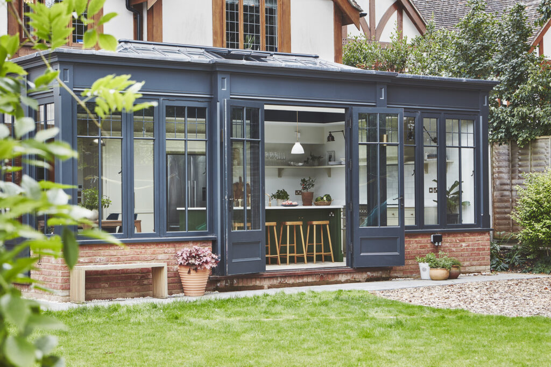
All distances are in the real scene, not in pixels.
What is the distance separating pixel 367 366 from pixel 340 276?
486 centimetres

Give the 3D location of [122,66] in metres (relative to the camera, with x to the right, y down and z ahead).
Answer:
(-2.07, -1.58, 8.73)

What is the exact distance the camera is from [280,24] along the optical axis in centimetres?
1294

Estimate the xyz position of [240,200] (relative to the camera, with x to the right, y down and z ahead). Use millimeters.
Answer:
(-487, 238, 9070)

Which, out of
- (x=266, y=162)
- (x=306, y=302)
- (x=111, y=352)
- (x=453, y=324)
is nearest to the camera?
(x=111, y=352)

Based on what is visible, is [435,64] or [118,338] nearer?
[118,338]

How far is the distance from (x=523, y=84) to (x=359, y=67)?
12.2 feet

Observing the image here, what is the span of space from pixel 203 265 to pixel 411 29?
12.4 meters

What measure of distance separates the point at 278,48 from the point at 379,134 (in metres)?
3.75

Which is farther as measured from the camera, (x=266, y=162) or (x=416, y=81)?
(x=266, y=162)

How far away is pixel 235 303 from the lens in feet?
25.7

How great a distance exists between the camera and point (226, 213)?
8.97 metres

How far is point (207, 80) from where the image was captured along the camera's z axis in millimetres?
9219

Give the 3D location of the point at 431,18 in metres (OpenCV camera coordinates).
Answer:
(4.12, -4.35, 17.05)

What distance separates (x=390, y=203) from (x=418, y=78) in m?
2.14

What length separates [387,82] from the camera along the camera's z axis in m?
10.2

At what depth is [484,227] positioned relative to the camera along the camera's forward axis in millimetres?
10984

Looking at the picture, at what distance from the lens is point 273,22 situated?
42.4ft

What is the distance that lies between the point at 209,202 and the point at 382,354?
4.38 metres

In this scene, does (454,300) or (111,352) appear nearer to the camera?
(111,352)

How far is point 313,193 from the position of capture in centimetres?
1343

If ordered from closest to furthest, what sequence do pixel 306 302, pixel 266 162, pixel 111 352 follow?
pixel 111 352 < pixel 306 302 < pixel 266 162

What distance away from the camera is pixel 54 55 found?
27.1 ft
